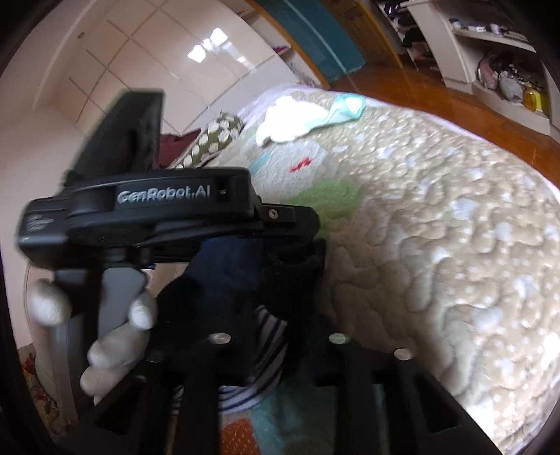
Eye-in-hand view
Between point x=419, y=321 and point x=400, y=229, the one that lies farther from the camera is point x=400, y=229.
In camera coordinates, point x=341, y=67 has a depth of 2166 millimetres.
From the look of it, point x=198, y=138 is 627 millimetres from the camera.
Along the camera's viewing axis, point x=256, y=382 is 92 millimetres out.
From point x=419, y=321 to point x=341, y=67 it is 3331 millimetres.
The z-distance from the camera to point x=201, y=100 is 1691 millimetres.
The camera sees point x=282, y=396 at a depth of 96 millimetres.
